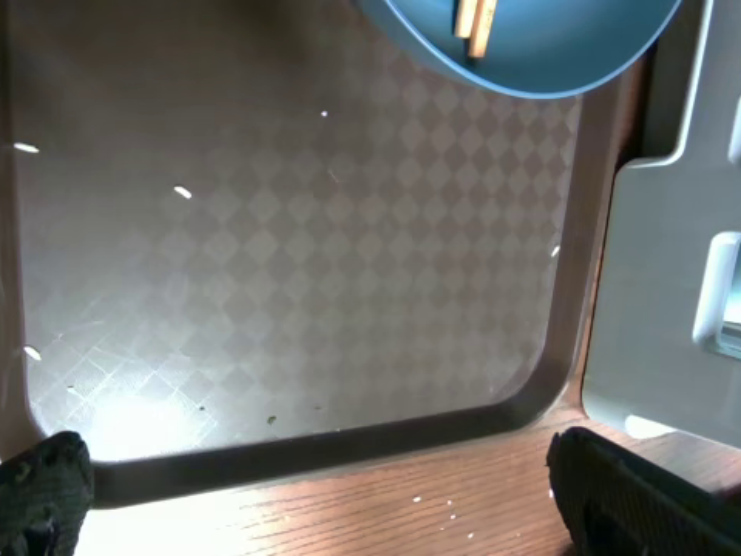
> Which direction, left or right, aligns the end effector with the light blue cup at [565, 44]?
Right
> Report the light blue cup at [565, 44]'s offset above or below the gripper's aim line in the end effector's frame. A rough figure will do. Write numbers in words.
Seven centimetres up
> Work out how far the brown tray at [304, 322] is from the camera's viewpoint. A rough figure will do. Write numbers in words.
Twenty-three centimetres
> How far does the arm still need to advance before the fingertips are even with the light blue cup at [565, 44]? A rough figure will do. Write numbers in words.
Nineteen centimetres
